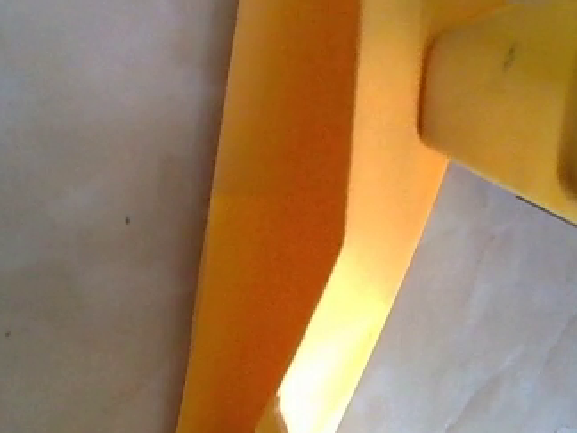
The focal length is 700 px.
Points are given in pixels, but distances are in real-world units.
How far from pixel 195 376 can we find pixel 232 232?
1.9cm

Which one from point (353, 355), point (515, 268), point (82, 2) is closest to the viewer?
point (82, 2)

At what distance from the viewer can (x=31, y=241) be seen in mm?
71

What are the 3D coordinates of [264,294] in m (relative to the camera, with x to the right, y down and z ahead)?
(-0.003, 0.009, 0.085)

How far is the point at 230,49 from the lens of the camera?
0.087 meters

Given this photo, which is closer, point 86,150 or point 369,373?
point 86,150

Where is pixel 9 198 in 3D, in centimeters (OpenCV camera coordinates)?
(-2.8, -0.2, 6.9)

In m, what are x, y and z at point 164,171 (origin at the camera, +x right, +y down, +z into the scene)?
(-0.015, -0.005, 0.082)

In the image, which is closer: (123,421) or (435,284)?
(123,421)

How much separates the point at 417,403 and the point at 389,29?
0.070m

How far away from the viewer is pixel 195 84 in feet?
0.275

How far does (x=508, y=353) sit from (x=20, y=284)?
0.108 meters

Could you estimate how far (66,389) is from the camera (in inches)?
2.99

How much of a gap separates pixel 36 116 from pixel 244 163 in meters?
0.025

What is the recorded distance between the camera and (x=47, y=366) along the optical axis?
74mm

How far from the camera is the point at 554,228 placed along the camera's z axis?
0.512ft

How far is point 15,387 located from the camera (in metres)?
0.072

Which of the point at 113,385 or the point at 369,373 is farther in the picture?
the point at 369,373

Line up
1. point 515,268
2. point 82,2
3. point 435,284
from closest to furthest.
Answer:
point 82,2, point 435,284, point 515,268

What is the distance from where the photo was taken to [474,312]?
135 millimetres

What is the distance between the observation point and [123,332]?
80mm
